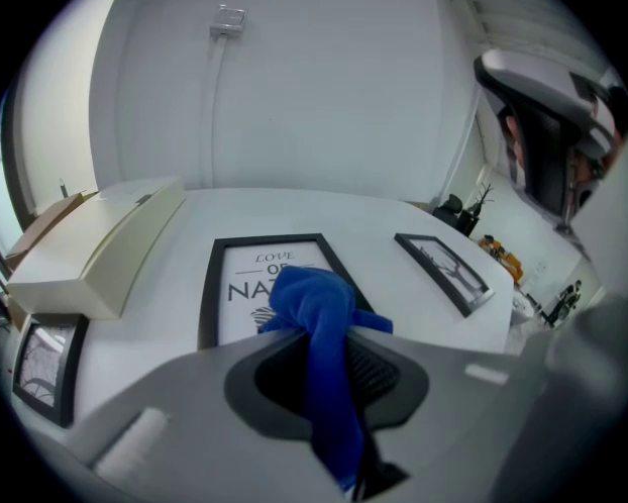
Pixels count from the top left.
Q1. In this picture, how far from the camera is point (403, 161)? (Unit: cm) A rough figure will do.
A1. Approx. 70 cm

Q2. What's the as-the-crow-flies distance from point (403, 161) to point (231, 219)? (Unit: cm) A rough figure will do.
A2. Approx. 91 cm

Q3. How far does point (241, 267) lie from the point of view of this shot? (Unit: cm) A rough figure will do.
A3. Approx. 16 cm

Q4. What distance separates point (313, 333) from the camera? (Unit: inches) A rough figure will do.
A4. Approx. 4 in

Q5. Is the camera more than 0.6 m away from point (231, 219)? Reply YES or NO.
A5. NO

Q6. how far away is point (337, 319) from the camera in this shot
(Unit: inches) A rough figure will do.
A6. Approx. 4 in

